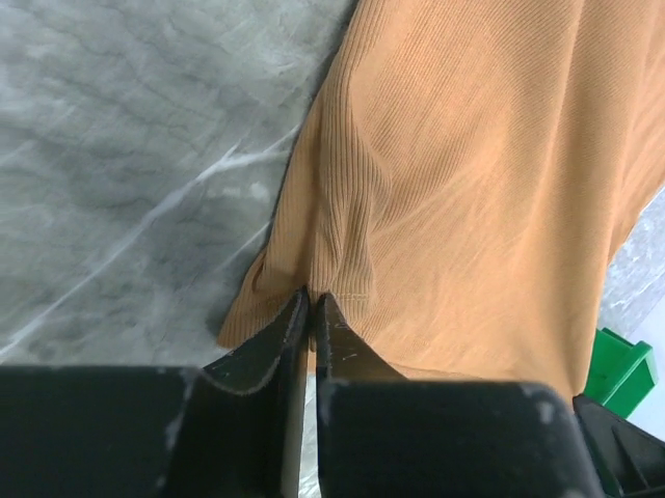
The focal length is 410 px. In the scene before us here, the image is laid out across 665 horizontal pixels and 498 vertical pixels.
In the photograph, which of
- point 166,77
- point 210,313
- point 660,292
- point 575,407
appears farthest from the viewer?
point 660,292

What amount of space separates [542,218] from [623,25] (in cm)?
10.2

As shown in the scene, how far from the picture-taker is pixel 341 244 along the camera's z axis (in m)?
0.14

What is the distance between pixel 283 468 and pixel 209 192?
8.2 centimetres

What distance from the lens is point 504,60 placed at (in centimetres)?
16.3

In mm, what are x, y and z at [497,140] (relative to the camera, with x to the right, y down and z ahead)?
(76, -51, 184)

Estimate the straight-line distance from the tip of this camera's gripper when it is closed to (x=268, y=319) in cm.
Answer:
2.0

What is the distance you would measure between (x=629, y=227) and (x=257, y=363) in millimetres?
365

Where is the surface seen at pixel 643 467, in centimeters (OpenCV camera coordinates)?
(25.9, 17.9, 33.4)

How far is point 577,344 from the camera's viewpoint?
1.035 feet

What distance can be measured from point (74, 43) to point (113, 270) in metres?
0.06

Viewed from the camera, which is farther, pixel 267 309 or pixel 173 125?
pixel 267 309

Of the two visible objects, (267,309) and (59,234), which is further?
(267,309)

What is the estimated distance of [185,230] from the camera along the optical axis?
12.4 centimetres

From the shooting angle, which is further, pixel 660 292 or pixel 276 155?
pixel 660 292

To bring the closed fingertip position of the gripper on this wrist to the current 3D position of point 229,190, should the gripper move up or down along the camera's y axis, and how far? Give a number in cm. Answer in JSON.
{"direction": "up", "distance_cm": 3.7}

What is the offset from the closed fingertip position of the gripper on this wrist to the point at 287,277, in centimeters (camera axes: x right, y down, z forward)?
(-1.0, -0.8, 0.0)

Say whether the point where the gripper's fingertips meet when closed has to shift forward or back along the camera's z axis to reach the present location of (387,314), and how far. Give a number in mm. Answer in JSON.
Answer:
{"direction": "forward", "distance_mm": 51}

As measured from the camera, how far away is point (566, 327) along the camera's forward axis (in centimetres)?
30.5

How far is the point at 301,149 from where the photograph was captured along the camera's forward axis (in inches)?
5.13

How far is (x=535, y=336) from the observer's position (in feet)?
1.03

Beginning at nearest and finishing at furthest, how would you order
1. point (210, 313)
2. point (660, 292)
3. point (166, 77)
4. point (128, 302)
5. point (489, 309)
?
point (166, 77) → point (128, 302) → point (210, 313) → point (489, 309) → point (660, 292)

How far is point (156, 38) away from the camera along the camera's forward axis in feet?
0.31

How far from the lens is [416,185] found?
0.17m

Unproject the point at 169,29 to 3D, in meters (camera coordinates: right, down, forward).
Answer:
(-0.038, -0.053, 0.096)

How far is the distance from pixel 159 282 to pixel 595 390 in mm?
424

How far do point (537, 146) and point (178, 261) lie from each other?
0.17 metres
